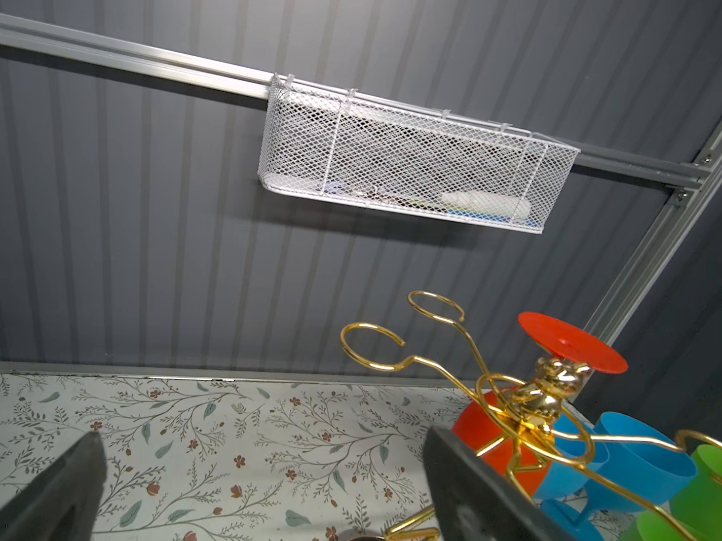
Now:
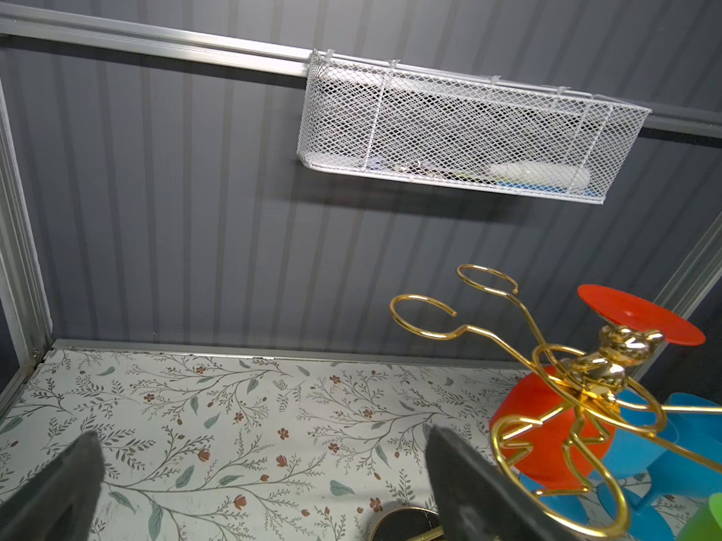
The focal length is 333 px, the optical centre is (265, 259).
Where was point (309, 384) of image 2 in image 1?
[268, 408]
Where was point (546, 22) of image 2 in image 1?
[490, 63]
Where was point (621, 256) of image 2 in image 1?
[559, 280]
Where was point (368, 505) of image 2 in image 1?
[324, 535]
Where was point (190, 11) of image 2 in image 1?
[150, 26]
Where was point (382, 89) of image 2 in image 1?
[340, 116]
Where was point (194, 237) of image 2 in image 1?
[151, 255]
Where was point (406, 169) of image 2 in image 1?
[363, 194]
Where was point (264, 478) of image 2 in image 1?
[217, 511]
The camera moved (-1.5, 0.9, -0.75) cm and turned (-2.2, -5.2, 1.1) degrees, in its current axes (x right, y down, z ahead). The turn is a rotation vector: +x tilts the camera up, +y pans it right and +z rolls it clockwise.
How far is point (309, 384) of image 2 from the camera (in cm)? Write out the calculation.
Match in image 1: (268, 408)
Lens distortion: small, but non-square pixels can throw off triangulation
Depth by eye ~ 57.3 cm
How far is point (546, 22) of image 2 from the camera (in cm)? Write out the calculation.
Match in image 1: (490, 63)
Lens distortion: small, but non-square pixels can throw off triangulation
Depth by eye ~ 44.2 cm
